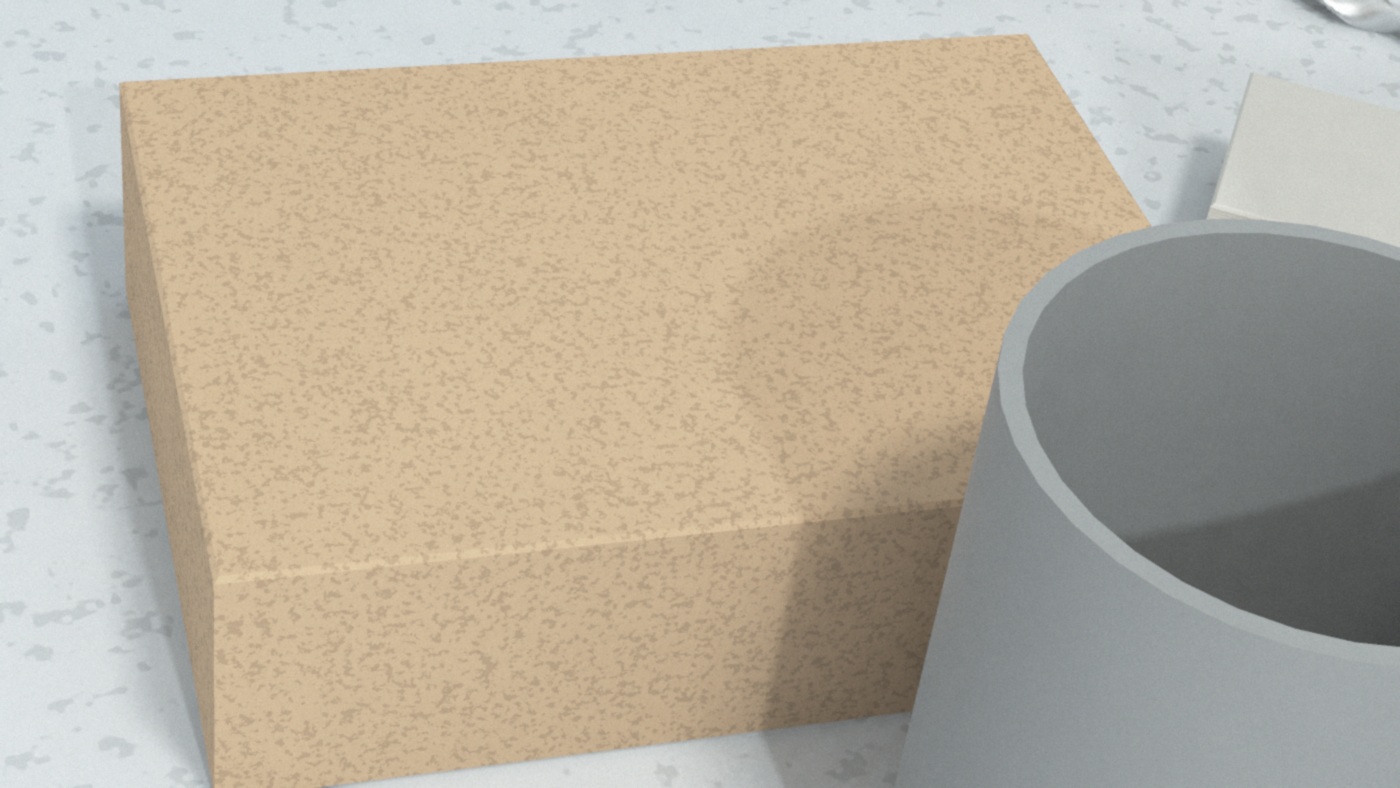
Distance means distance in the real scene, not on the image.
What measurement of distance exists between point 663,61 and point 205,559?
14.5cm

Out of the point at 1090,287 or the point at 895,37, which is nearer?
the point at 1090,287

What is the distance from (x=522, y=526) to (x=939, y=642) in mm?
66

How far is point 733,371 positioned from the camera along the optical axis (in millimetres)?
406

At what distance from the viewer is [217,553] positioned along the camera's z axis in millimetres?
363

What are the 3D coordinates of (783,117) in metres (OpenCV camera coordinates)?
(0.015, -0.048, 0.461)

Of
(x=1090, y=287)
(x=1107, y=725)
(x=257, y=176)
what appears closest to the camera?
(x=1107, y=725)

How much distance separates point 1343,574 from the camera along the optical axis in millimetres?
378

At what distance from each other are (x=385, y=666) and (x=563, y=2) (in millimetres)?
225

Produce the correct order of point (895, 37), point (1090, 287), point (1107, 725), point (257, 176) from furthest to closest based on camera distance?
point (895, 37), point (257, 176), point (1090, 287), point (1107, 725)

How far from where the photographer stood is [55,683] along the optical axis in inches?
15.87

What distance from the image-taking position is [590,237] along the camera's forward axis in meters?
0.43

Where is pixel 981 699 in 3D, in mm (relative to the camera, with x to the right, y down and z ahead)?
(35, 38, 327)

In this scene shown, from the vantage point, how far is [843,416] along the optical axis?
401 mm

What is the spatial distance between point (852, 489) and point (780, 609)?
0.02 m

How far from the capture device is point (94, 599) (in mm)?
418

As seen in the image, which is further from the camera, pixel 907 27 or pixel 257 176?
pixel 907 27

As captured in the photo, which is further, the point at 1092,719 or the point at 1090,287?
the point at 1090,287

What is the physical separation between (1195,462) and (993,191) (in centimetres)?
9.1

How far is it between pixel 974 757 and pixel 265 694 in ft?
0.35

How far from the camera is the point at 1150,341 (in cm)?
35.6

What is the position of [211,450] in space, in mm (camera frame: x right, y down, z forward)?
(-70, 8, 379)

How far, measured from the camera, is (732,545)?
0.38 m
